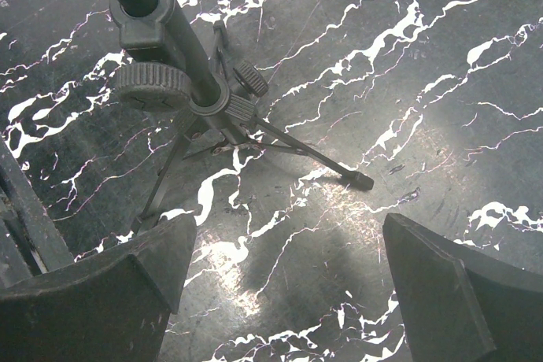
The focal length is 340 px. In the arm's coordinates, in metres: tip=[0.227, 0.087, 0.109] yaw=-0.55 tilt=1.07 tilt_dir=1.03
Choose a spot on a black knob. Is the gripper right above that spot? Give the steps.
Black knob: pixel (252, 80)
Spot straight below the gripper: (293, 230)
Offset right in the picture ≈ -0.018 m
Offset up in the picture ≈ 0.072 m
Picture right, in the arm's axes = (cos(yaw), sin(yaw)) = (cos(-0.55), sin(-0.55)) = (0.853, -0.523)
Picture up, in the arm's axes = (-sin(yaw), cos(yaw)) = (0.523, 0.853)
Move = offset right × picture right + offset up × picture up = -0.018 × (0.853, -0.523) + 0.072 × (0.523, 0.853) = (0.022, 0.071) m
Target = tip + move = (0.227, 0.087) + (0.022, 0.071) = (0.249, 0.158) m
Length of the move = √(0.022² + 0.071²) = 0.074 m
Lined up (within 0.02 m)? 0.074 ≥ 0.02, so no
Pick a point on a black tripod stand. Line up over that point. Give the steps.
Black tripod stand: pixel (185, 83)
Spot straight below the gripper: (293, 230)
Offset right in the picture ≈ -0.030 m
Offset up in the picture ≈ 0.038 m
Picture right, in the arm's axes = (cos(yaw), sin(yaw)) = (cos(-0.55), sin(-0.55)) = (0.853, -0.523)
Picture up, in the arm's axes = (-sin(yaw), cos(yaw)) = (0.523, 0.853)
Move = offset right × picture right + offset up × picture up = -0.030 × (0.853, -0.523) + 0.038 × (0.523, 0.853) = (-0.006, 0.048) m
Target = tip + move = (0.227, 0.087) + (-0.006, 0.048) = (0.221, 0.135) m
Length of the move = √((-0.006)² + 0.048²) = 0.048 m
Already lined up (within 0.02 m)? 0.048 ≥ 0.02, so no
